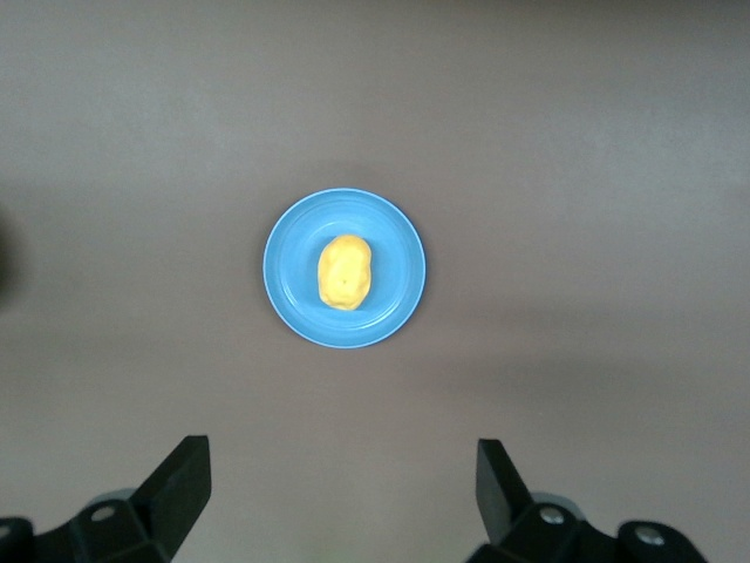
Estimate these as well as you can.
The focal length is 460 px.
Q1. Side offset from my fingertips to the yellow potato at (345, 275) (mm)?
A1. Left by 24 mm.

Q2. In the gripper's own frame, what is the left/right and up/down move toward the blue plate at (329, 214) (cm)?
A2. Left by 4.5 cm; up by 9.8 cm.

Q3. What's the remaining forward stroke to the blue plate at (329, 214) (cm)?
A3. 41.0 cm.

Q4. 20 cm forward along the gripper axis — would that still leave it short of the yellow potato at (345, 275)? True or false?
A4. True.

